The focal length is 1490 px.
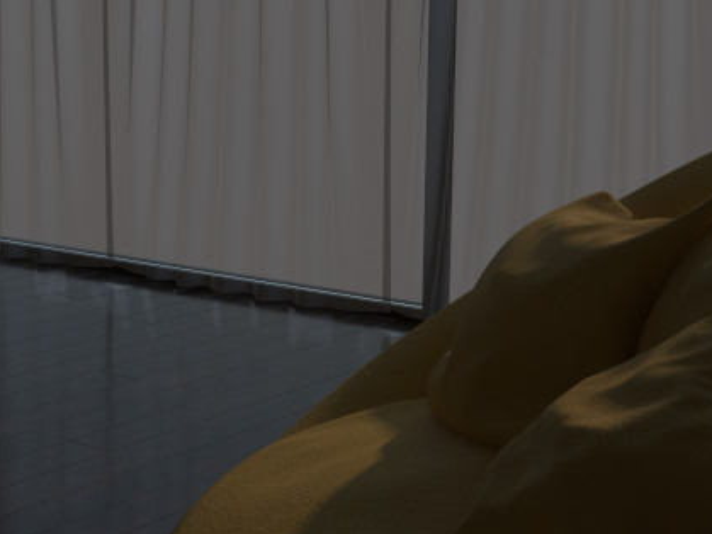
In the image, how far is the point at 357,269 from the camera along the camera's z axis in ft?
15.6

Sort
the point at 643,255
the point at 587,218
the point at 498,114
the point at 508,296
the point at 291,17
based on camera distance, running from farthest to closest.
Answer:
the point at 291,17, the point at 498,114, the point at 587,218, the point at 508,296, the point at 643,255

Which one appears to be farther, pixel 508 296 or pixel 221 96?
pixel 221 96

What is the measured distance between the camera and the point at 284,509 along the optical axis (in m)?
2.11

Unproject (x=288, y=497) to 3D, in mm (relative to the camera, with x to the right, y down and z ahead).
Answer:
(-87, 314, 2154)

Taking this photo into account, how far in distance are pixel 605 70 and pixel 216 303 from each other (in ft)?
5.01

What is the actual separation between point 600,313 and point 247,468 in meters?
0.61

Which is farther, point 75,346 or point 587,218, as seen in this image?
point 75,346

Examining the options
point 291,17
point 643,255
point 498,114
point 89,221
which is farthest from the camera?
point 89,221

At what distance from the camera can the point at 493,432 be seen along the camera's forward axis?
2.16m

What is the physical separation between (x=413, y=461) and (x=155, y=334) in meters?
2.52

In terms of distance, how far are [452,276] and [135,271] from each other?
1229mm

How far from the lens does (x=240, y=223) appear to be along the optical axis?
501 centimetres

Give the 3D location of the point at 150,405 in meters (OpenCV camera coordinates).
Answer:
(-0.49, 0.34, 3.95)

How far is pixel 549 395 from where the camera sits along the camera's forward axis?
7.07 feet

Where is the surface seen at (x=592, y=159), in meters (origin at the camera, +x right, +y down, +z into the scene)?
(0.66, -0.30, 4.22)

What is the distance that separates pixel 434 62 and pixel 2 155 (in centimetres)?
175

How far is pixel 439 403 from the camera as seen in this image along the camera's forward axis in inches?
92.3

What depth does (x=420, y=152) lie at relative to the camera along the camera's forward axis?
4.51 meters

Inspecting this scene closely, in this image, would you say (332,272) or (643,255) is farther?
(332,272)

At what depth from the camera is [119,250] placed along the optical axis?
5.31 meters

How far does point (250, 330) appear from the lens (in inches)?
183

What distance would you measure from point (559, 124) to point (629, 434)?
9.26ft
